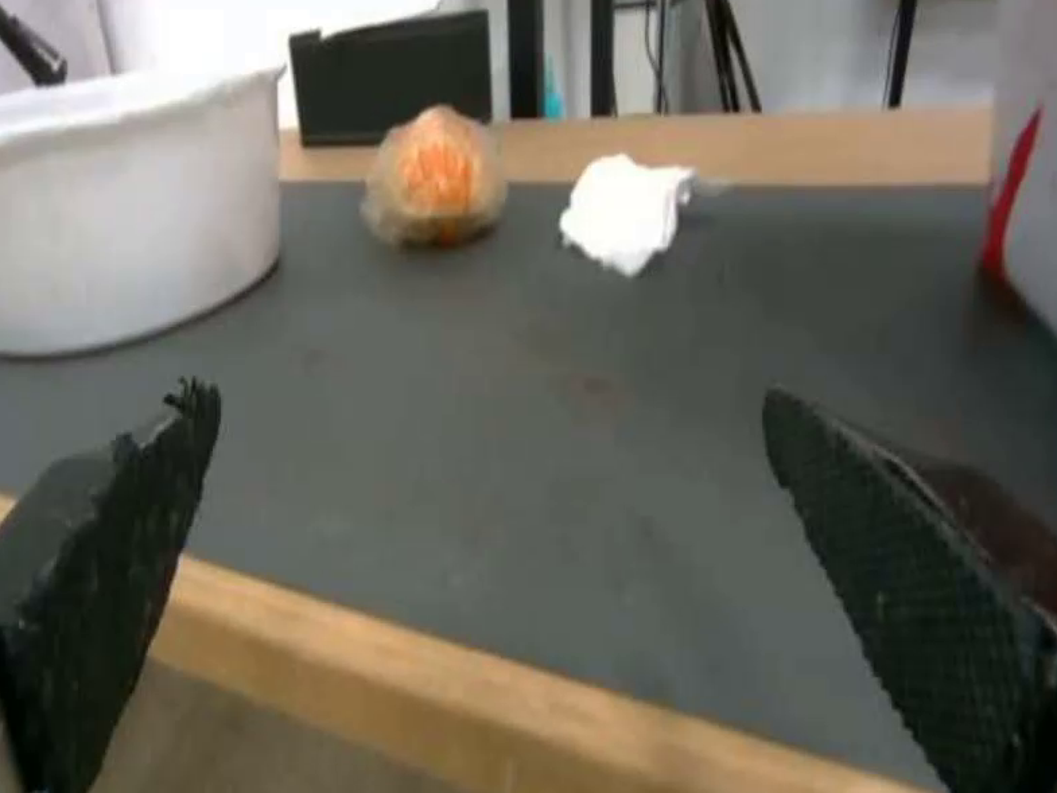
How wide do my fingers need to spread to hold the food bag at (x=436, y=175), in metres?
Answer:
0.086 m
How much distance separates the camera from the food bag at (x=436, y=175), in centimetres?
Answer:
40.2 cm
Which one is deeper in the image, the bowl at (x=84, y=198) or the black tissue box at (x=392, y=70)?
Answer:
The black tissue box
